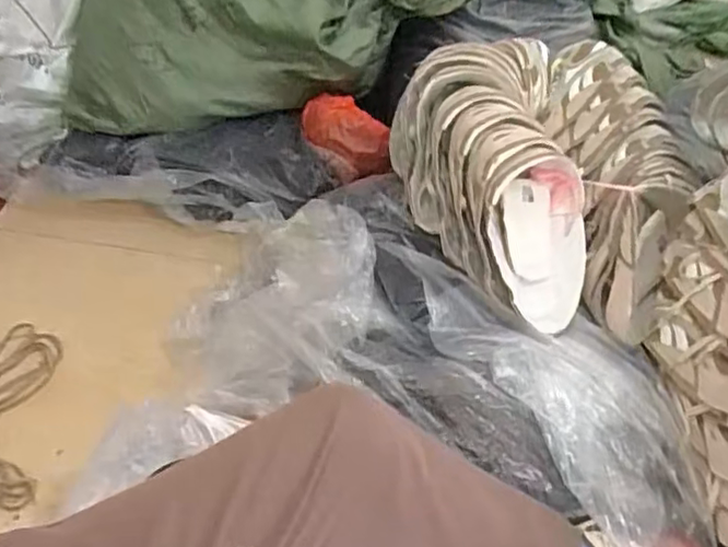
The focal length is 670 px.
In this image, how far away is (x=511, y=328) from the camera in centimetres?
81.3

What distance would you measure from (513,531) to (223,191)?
28.22 inches

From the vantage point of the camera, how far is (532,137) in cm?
81.5

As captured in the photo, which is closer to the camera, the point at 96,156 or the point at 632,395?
the point at 632,395

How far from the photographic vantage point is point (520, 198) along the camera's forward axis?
85.7 cm

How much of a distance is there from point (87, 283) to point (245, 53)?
482 millimetres

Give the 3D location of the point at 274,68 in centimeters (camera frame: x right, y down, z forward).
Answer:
(-16.0, -36.8, 120.9)

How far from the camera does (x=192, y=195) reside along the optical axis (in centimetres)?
112.1

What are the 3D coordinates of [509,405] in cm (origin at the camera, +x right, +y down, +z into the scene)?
(16.1, 14.5, 74.0)

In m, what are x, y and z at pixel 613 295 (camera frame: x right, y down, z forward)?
(0.312, 0.028, 0.841)

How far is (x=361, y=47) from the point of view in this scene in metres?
1.178

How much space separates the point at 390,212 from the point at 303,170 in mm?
261

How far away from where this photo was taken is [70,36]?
117.4 cm

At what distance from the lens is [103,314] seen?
1.093 m

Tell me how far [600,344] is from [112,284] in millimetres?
762

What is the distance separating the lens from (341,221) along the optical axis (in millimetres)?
846

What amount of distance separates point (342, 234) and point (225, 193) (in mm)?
372

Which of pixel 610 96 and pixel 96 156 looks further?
pixel 96 156

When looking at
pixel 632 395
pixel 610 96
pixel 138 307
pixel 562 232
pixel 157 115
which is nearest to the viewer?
pixel 632 395

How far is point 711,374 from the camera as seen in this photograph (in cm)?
75.2

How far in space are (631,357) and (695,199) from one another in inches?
8.77

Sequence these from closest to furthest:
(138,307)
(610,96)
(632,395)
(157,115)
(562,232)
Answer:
(632,395)
(562,232)
(610,96)
(138,307)
(157,115)

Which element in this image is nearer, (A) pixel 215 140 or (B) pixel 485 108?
(B) pixel 485 108
